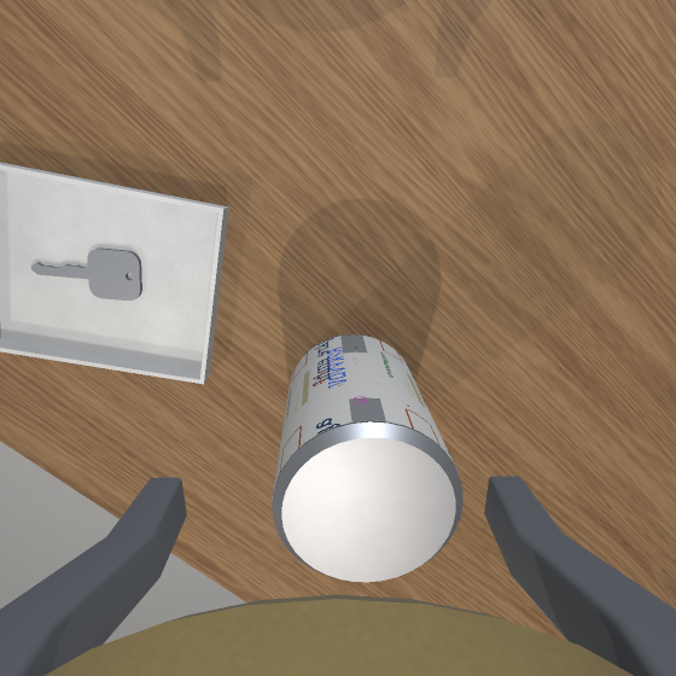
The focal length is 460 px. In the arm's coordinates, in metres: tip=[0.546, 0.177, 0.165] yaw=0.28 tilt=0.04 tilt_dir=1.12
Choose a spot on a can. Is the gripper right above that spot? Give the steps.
Can: at (362, 465)
Where the gripper would land: (327, 317)
Offset right in the picture ≈ 0.012 m
Offset up in the picture ≈ -0.024 m
Picture right, in the arm's axes = (cos(yaw), sin(yaw)) = (cos(0.28), sin(0.28)) = (0.961, 0.276)
Picture up, in the arm's axes = (-sin(yaw), cos(yaw)) = (-0.276, 0.961)
Move = offset right × picture right + offset up × picture up = 0.012 × (0.961, 0.276) + (-0.024) × (-0.276, 0.961) = (0.018, -0.020) m
Target = tip + move = (0.546, 0.177) + (0.018, -0.020) = (0.564, 0.157) m
Distance to move = √(0.018² + (-0.020)²) = 0.027 m
Lined up (within 0.02 m)? 0.027 ≥ 0.02, so no
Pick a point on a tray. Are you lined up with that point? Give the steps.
Tray: at (70, 304)
Where the gripper would land: (327, 317)
Offset right in the picture ≈ -0.141 m
Offset up in the picture ≈ 0.009 m
Picture right, in the arm's axes = (cos(yaw), sin(yaw)) = (cos(0.28), sin(0.28)) = (0.961, 0.276)
Picture up, in the arm's axes = (-sin(yaw), cos(yaw)) = (-0.276, 0.961)
Move = offset right × picture right + offset up × picture up = -0.141 × (0.961, 0.276) + 0.009 × (-0.276, 0.961) = (-0.138, -0.030) m
Target = tip + move = (0.546, 0.177) + (-0.138, -0.030) = (0.408, 0.147) m
Distance to move = √((-0.138)² + (-0.030)²) = 0.141 m
Lined up (within 0.02 m)? 0.141 ≥ 0.02, so no
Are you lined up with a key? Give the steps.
Key: at (104, 273)
Where the gripper would land: (327, 317)
Offset right in the picture ≈ -0.118 m
Offset up in the picture ≈ 0.028 m
Picture right, in the arm's axes = (cos(yaw), sin(yaw)) = (cos(0.28), sin(0.28)) = (0.961, 0.276)
Picture up, in the arm's axes = (-sin(yaw), cos(yaw)) = (-0.276, 0.961)
Move = offset right × picture right + offset up × picture up = -0.118 × (0.961, 0.276) + 0.028 × (-0.276, 0.961) = (-0.121, -0.006) m
Target = tip + move = (0.546, 0.177) + (-0.121, -0.006) = (0.425, 0.171) m
Distance to move = √((-0.121)² + (-0.006)²) = 0.121 m
Lined up (within 0.02 m)? 0.121 ≥ 0.02, so no
